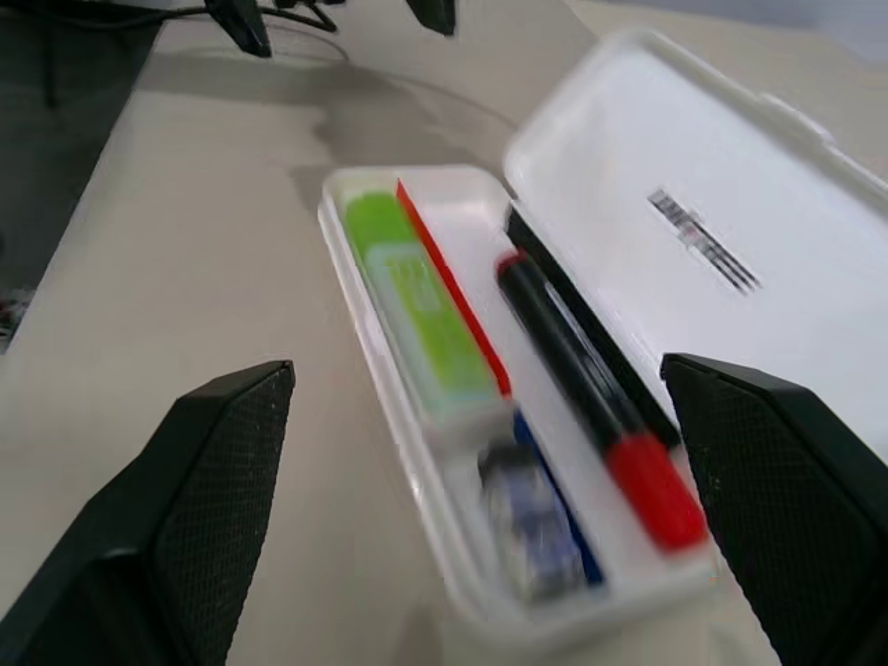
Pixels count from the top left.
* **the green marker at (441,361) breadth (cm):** 2.8
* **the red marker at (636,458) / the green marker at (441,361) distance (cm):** 7.4
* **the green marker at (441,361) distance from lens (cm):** 19.2
